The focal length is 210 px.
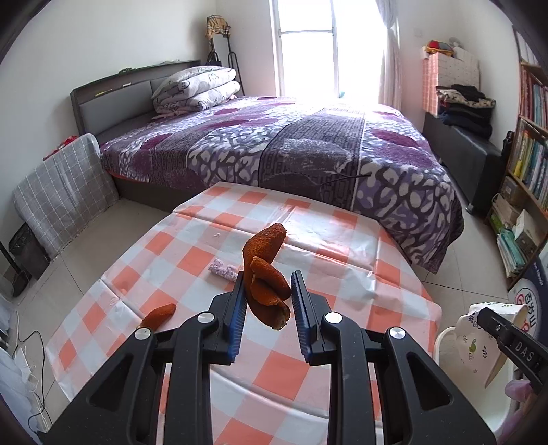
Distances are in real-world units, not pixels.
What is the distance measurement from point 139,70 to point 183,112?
690 mm

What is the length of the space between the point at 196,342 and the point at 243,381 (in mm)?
220

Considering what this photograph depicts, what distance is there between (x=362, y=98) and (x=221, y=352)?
2.66 meters

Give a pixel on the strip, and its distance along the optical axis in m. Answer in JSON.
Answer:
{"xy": [223, 269], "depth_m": 0.344}

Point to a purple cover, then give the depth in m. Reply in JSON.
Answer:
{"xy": [291, 151], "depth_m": 0.531}

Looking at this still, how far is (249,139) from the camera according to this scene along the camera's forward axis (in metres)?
0.62

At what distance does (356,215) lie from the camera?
0.45 meters

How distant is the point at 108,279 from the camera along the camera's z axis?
0.34m

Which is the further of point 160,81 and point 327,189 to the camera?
point 160,81

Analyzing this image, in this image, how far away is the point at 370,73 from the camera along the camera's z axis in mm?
1685

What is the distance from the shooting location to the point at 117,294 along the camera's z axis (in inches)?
12.33

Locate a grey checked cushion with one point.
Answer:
(62,192)

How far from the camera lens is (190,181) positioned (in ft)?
2.29

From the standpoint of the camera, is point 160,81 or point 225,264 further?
point 160,81

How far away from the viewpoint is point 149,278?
346 millimetres

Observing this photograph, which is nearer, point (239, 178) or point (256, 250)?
point (256, 250)

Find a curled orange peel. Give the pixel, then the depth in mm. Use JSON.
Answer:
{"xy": [264, 253], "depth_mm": 112}

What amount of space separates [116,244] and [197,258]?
2.472ft

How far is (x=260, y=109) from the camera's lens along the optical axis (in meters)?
1.13

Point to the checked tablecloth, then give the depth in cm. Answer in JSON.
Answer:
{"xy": [343, 246], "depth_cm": 37.1}

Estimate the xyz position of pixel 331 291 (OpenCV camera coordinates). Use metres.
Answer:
(0.095, 0.100, 0.306)

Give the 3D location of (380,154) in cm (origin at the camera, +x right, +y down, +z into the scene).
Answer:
(29.6, -19.4, 49.1)
